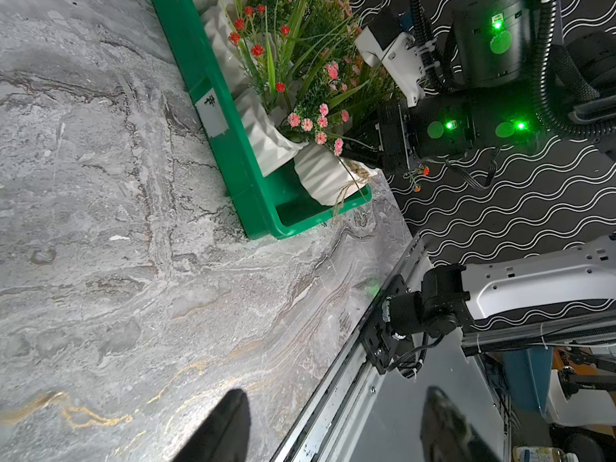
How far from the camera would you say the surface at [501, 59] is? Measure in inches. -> 9.4 inches
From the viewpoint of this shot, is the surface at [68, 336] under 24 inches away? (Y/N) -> Y
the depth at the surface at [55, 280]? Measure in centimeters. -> 25.1 centimeters
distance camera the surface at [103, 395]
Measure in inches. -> 9.9 inches
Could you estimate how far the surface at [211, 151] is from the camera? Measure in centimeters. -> 39.1 centimeters
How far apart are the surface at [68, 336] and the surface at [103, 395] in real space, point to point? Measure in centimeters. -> 4.7 centimeters
